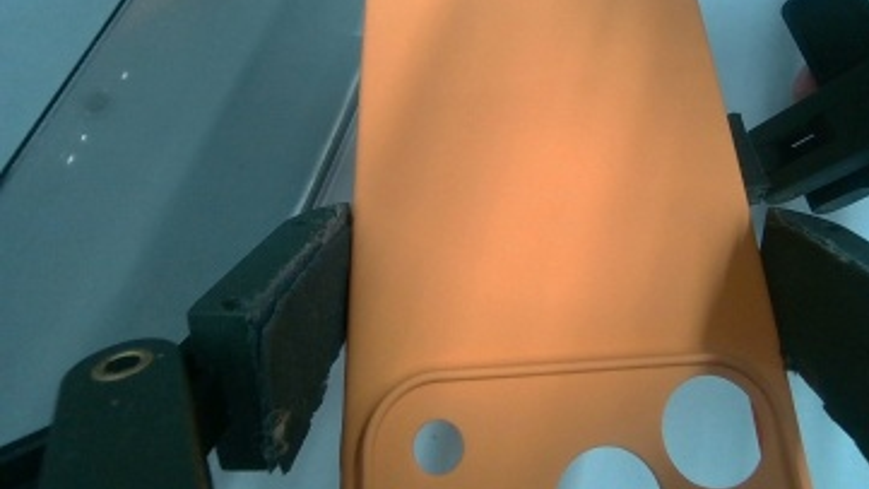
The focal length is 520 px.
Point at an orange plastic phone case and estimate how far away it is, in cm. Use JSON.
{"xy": [557, 283], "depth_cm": 8.2}
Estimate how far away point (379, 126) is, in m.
0.09
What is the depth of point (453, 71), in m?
0.10
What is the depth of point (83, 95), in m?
0.18
